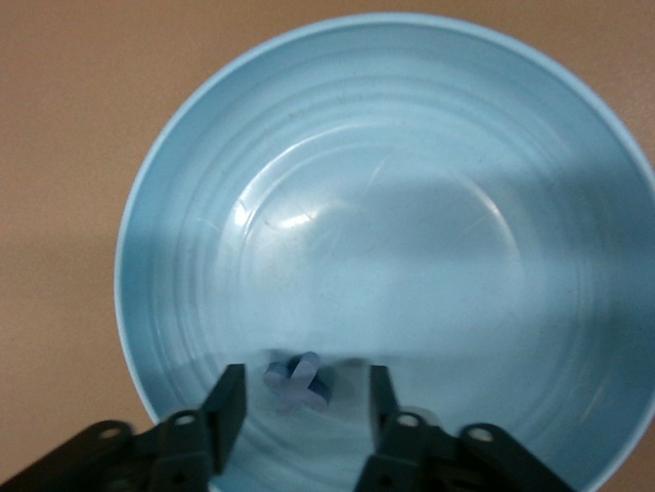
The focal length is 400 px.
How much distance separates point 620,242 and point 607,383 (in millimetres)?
51

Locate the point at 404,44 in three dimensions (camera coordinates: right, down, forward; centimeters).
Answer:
(2.5, -7.1, 13.5)

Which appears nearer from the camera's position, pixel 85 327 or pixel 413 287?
pixel 413 287

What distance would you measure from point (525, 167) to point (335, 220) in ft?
0.24

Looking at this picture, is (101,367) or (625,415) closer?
(625,415)

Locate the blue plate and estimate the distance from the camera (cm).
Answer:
[409, 205], 15.6 cm

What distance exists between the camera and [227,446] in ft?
0.43

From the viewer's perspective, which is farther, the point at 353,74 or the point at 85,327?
the point at 85,327

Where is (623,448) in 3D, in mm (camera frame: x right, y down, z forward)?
(99, 67, 133)

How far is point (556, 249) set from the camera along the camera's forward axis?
0.483ft

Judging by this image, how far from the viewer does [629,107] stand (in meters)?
0.15

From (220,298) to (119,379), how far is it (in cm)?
7.3

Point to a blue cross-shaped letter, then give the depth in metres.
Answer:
(297, 381), 0.165 metres

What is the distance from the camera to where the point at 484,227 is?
0.15m

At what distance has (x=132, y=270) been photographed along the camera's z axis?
15.7cm

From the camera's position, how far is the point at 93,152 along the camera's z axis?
17.9 centimetres

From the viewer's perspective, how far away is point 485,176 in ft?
0.49

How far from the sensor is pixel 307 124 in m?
0.16

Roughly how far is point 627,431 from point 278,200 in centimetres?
14.9
